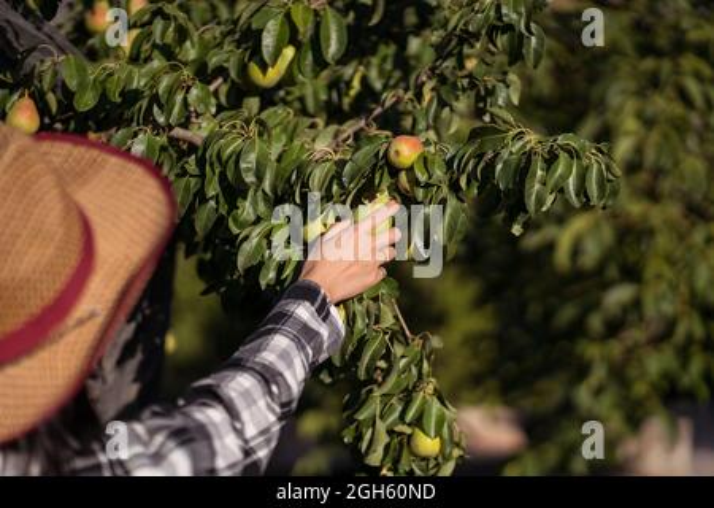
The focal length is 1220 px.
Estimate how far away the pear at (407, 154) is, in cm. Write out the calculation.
Opposite edges: (387, 150), (423, 150)
Physical span ≈ 6.9 cm
Apparent span = 423 - 387 = 36 px
Depth = focal length · physical span / apparent span = 1220 · 6.9 / 36 = 233.8 cm
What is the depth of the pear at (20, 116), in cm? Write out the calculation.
Opposite edges: (28, 95), (15, 127)
Physical span ≈ 7.5 cm
Apparent span = √((28 - 15)² + (127 - 95)²) = 35 px
Depth = focal length · physical span / apparent span = 1220 · 7.5 / 35 = 261.4 cm
